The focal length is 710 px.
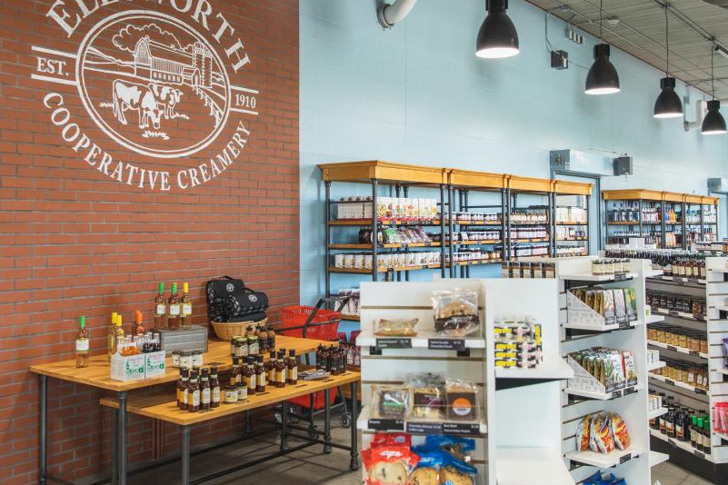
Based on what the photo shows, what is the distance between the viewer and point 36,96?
4.42m

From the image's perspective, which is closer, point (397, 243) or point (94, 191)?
point (94, 191)

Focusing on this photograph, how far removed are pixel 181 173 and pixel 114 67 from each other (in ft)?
3.09

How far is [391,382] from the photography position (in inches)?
124

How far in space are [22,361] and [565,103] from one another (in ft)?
30.0

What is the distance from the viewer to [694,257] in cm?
564

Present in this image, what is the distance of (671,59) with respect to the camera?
45.9ft

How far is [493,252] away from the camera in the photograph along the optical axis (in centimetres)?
870

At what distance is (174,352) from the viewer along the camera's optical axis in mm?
4610

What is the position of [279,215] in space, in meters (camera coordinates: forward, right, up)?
(6.31, -0.76, 0.24)

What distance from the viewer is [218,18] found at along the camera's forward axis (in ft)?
18.4

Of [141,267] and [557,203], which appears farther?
[557,203]

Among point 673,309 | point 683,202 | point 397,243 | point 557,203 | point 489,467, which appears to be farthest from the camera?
point 683,202

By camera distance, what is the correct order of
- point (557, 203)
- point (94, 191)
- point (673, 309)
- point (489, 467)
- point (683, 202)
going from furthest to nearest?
point (683, 202), point (557, 203), point (673, 309), point (94, 191), point (489, 467)

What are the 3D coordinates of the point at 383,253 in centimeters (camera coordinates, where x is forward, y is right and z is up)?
(681, 18, -10)

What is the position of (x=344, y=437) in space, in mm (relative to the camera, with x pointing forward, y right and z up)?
(5967, -174, -1612)

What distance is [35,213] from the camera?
14.6 feet

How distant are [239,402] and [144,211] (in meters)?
1.70

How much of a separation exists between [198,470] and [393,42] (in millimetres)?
4816

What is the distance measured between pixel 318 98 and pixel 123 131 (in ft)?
7.45

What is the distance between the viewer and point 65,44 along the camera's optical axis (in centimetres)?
458

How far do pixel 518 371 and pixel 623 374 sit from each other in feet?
4.60

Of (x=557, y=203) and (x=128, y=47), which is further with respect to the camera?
(x=557, y=203)
